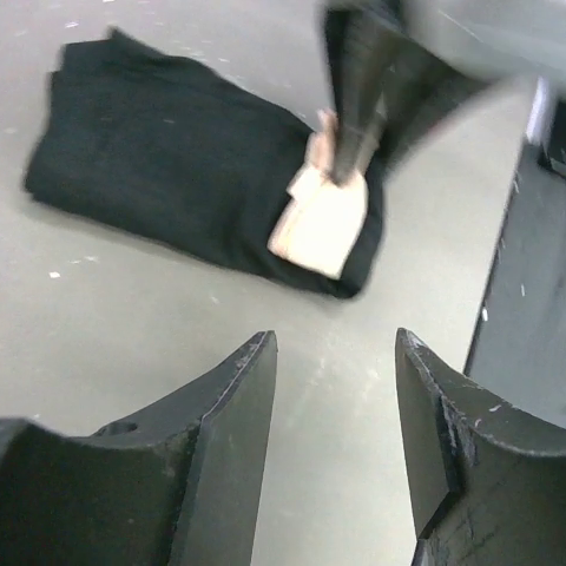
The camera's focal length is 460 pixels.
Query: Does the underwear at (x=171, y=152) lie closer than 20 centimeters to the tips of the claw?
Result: yes
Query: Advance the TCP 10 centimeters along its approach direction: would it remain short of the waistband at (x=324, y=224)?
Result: no
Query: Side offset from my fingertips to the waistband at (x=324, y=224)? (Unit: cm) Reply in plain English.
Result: From here, 0.4 centimeters left.
